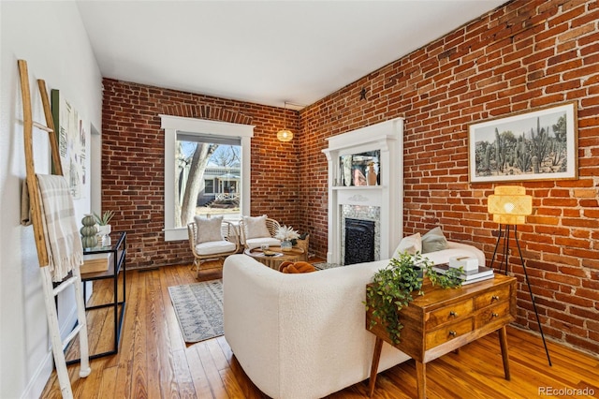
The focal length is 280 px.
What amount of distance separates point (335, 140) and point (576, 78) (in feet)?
9.95

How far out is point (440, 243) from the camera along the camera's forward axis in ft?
8.43

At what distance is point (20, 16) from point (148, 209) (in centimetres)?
344

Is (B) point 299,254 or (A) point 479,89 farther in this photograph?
(B) point 299,254

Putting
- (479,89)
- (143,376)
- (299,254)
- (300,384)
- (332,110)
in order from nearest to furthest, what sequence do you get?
(300,384) → (143,376) → (479,89) → (299,254) → (332,110)

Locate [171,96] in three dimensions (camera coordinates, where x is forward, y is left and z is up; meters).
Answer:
(4.79, 2.15, 1.73)

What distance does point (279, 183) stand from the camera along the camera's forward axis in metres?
5.80

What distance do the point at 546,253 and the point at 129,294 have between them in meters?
4.32

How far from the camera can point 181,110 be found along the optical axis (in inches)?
191

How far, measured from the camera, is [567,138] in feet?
7.28

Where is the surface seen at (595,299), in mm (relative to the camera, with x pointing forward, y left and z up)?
(2127, -2218, -746)

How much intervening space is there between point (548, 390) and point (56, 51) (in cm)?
415

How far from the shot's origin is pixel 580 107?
2.17 metres

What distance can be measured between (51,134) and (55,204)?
1.90ft

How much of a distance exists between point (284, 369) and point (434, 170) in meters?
2.70

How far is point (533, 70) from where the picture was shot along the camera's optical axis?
7.95ft

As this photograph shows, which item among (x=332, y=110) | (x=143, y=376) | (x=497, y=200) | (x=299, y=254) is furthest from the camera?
(x=332, y=110)

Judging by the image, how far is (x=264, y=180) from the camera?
5629mm

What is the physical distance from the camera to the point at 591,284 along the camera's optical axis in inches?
84.6

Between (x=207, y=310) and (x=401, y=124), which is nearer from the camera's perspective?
(x=207, y=310)

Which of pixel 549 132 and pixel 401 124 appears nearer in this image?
pixel 549 132

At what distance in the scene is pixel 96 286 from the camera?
3723mm

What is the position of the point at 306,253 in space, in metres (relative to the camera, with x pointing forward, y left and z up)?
(3.70, -0.09, -0.70)
